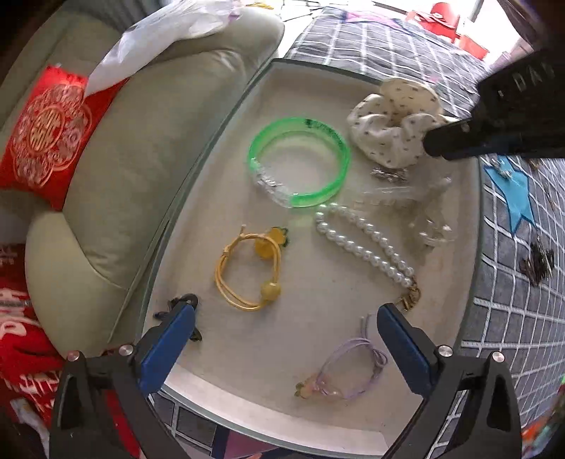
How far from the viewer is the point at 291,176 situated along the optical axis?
16.1 centimetres

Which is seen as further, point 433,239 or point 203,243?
point 203,243

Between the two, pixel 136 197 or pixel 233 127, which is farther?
pixel 136 197

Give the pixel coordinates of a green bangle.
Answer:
[300, 162]

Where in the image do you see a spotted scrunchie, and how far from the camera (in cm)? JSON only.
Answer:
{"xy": [392, 131], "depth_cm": 14.0}

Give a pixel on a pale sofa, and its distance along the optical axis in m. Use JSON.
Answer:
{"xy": [124, 170], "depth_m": 0.299}

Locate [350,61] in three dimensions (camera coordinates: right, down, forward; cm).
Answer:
(7.8, -21.5, 18.6)

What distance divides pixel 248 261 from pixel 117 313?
34.6 centimetres

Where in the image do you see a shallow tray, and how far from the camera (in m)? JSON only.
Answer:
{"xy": [311, 417], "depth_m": 0.129}

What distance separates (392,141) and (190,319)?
180 millimetres

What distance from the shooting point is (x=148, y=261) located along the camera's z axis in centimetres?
35.6

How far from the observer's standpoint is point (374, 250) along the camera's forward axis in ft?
0.471

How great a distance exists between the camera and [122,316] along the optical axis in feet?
1.044

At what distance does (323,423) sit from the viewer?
0.416 ft

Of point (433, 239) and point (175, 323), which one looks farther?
point (433, 239)

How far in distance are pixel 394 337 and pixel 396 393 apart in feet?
0.310

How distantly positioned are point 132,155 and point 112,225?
0.129 m

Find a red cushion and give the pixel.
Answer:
[42,134]

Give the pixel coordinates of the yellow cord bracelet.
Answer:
(244, 272)

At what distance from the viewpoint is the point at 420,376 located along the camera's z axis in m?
0.061

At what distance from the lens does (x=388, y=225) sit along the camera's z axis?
148 millimetres

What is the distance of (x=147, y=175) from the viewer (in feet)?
1.016

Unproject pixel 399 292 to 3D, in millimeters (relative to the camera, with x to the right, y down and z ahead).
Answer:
(83, 37, 139)
